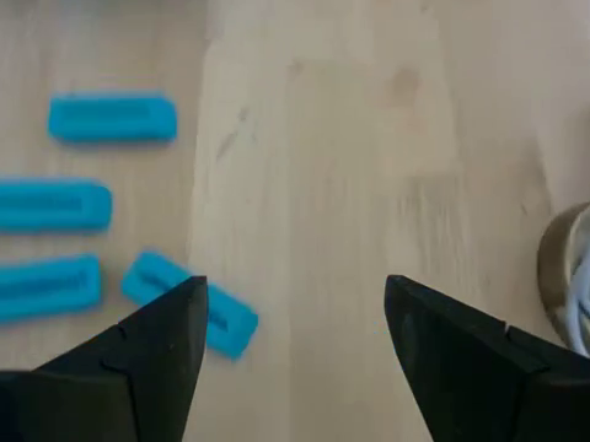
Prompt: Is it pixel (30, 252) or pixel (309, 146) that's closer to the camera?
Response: Pixel (30, 252)

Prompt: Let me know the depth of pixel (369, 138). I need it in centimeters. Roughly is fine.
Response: 21 cm

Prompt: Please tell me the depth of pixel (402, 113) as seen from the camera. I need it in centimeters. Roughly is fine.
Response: 22 cm

